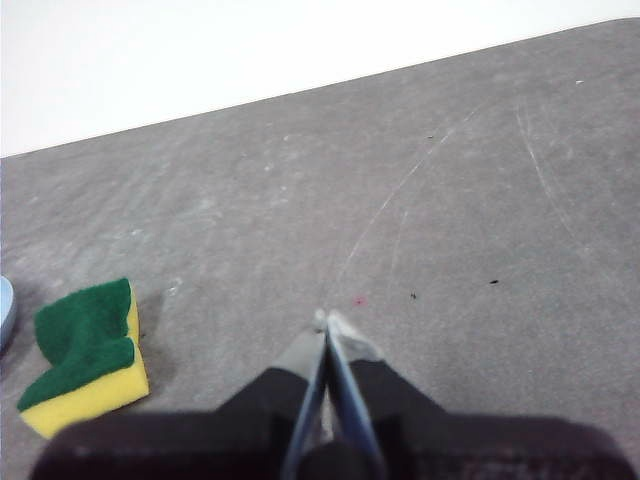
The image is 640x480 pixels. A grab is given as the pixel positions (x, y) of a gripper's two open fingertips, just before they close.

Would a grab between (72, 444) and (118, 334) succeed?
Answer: No

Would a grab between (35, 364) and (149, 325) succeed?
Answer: Yes

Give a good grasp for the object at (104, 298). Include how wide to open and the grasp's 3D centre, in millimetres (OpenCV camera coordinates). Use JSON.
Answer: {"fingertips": [[39, 372], [150, 321]], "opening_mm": 77, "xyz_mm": [-163, 76, 318]}

